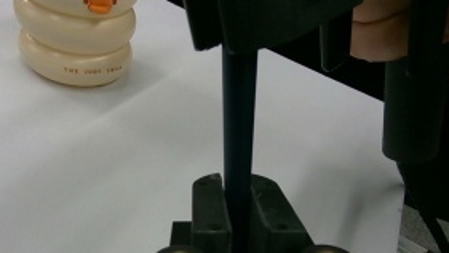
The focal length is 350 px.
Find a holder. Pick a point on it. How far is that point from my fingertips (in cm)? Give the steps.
Where the fingertips would meet: pixel (235, 199), depth ≈ 11.2 cm
Holder: pixel (77, 36), depth ≈ 27.6 cm
Forward = object depth - fingertip depth = 27.6 - 11.2 = 16.4 cm
Right of the fingertips ≈ -11.1 cm
Down from the fingertips ≈ -12.1 cm
Total distance = √(forward² + right² + down²) = √(16.4² + (-11.1)² + (-12.1)²) = 23.2 cm
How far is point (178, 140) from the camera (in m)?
0.30
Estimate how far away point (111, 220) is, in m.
0.23
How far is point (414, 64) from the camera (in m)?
0.11
